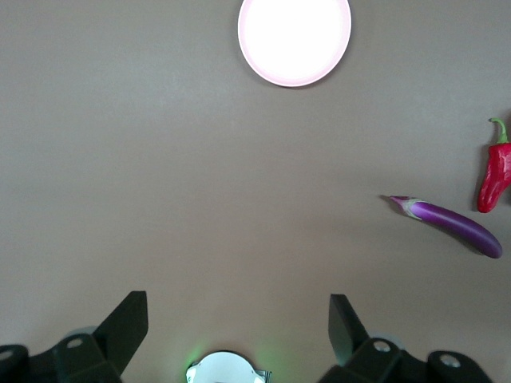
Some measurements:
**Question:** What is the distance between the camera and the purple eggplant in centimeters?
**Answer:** 58.1 centimetres

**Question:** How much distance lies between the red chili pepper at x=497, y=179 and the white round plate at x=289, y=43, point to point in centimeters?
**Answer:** 45.7 centimetres

